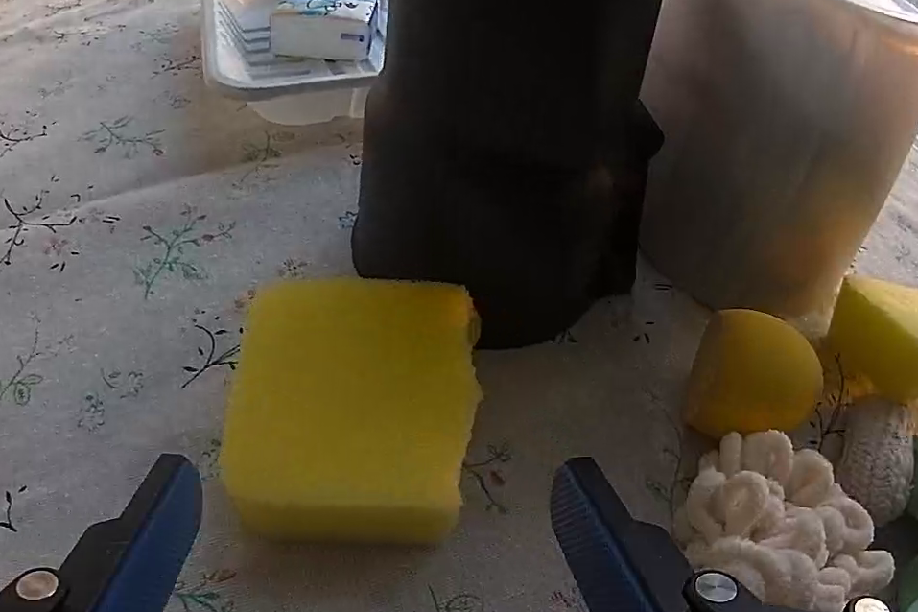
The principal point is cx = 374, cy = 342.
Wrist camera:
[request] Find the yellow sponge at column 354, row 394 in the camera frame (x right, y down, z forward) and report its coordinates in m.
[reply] (-0.004, 0.019, 0.140)
